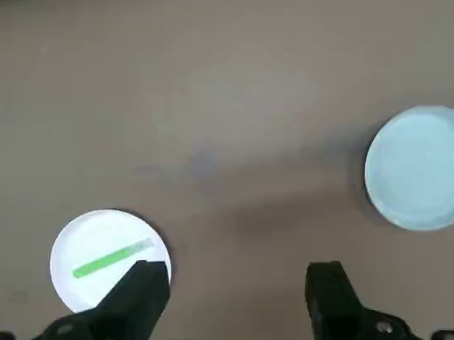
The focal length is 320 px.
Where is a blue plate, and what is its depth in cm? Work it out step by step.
Position in the image: (426, 169)
Opposite edges: (426, 105), (426, 230)
Span in pixels = 230 − 105 = 125 px
Physical span ≈ 18.6 cm
Depth = focal length × physical span / span in pixels = 320 × 18.6 / 125 = 47.6 cm
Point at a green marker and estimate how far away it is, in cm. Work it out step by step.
Position in the image: (113, 258)
Opposite edges: (72, 275), (150, 242)
Span in pixels = √((150 − 72)² + (275 − 242)²) = 85 px
Physical span ≈ 13.6 cm
Depth = focal length × physical span / span in pixels = 320 × 13.6 / 85 = 51.2 cm
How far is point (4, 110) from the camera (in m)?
0.478
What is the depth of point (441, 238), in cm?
49.7
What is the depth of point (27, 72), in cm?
47.3
